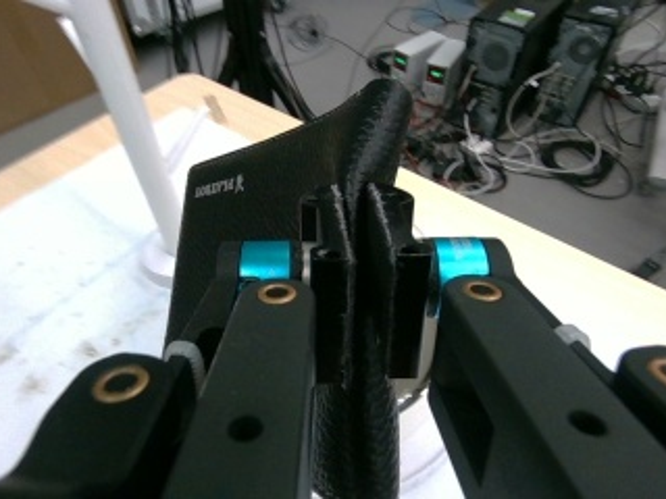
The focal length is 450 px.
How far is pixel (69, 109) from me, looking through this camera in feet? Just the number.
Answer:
5.5
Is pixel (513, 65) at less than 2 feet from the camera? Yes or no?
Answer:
no
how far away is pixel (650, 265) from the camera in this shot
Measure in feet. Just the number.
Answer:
3.7
